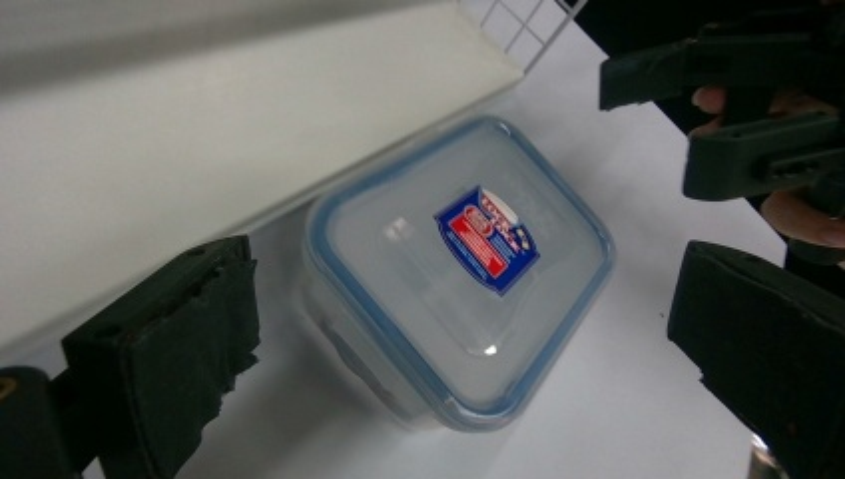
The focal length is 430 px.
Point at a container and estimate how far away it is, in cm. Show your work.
Location: (459, 246)
Opposite edges: (365, 174), (547, 372)
Apparent size = sqrt((547 - 365)^2 + (372 - 174)^2) = 269 px
Physical size ≈ 9.2 cm
Depth = focal length * physical size / apparent size = 430 * 9.2 / 269 = 14.7 cm
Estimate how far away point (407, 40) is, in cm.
26.2
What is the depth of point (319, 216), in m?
0.136
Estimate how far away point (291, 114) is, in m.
0.197
